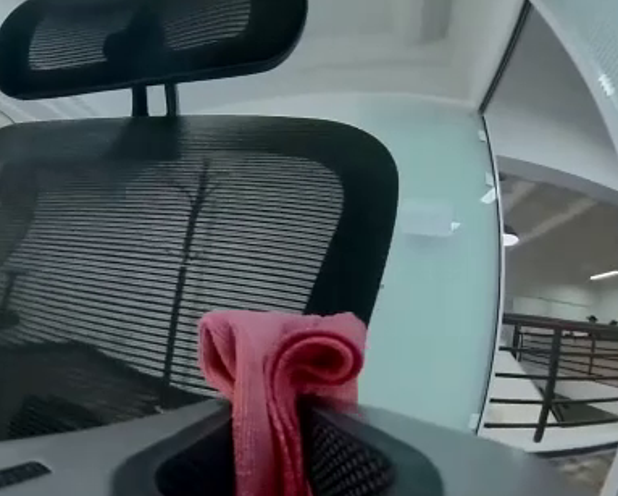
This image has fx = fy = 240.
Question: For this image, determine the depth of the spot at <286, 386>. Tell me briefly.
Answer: The spot at <286, 386> sits 82 millimetres from the camera.

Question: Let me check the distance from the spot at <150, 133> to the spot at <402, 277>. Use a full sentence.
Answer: Going straight from the spot at <150, 133> to the spot at <402, 277> covers 1309 millimetres.

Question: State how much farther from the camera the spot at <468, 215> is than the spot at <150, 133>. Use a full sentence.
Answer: The spot at <468, 215> is farther from the camera than the spot at <150, 133> by 1111 millimetres.

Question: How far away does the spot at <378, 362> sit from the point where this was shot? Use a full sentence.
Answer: Along the camera's viewing axis, the spot at <378, 362> is 1200 millimetres out.

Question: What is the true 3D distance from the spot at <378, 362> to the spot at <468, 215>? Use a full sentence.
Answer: The segment joining the spot at <378, 362> and the spot at <468, 215> has a length of 983 millimetres.

